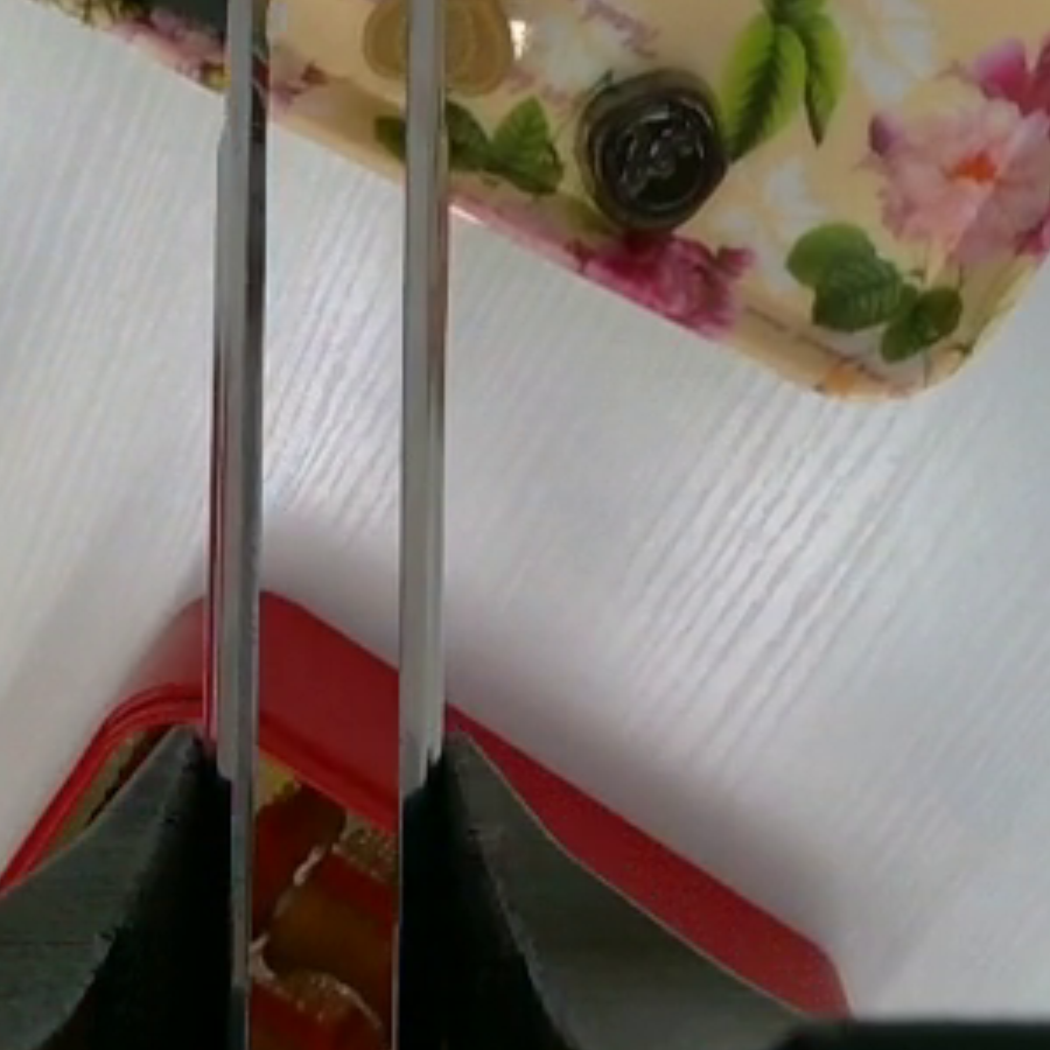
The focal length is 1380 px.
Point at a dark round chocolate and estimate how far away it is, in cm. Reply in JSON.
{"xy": [649, 145], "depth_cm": 24.3}
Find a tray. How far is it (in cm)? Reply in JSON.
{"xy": [929, 5], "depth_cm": 24.1}
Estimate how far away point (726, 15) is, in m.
0.246
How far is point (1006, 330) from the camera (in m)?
0.261
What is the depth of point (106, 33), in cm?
24.7
